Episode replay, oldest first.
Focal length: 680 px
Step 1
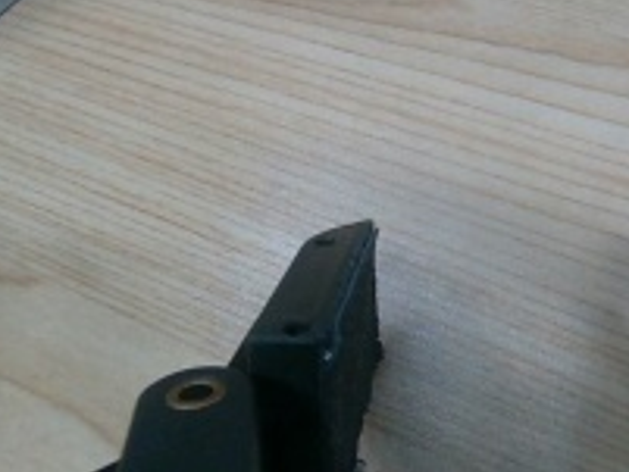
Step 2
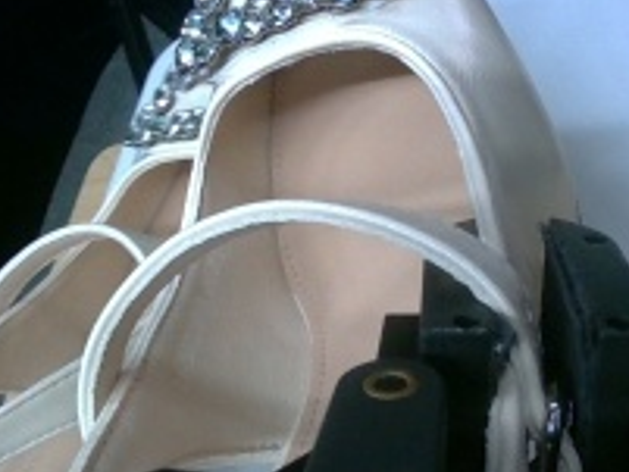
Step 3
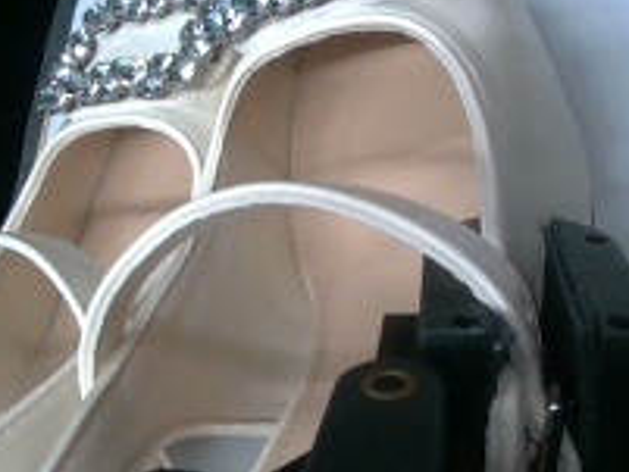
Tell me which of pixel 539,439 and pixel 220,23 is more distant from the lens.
Pixel 220,23
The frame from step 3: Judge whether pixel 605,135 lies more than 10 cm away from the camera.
Yes
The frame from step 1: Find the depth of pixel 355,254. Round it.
Around 9 cm
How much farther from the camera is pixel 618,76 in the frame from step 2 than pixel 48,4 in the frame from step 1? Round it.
3 cm
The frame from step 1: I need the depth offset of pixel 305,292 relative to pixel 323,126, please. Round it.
Around -6 cm
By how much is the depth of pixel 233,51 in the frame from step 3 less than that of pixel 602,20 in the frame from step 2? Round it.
5 cm
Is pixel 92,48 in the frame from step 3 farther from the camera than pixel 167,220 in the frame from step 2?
No
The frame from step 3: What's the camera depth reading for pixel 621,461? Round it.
Around 7 cm
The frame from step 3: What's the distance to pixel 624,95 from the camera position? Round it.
Around 15 cm
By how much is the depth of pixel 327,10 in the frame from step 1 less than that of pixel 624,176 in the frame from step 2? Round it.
3 cm
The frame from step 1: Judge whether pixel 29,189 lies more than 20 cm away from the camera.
No
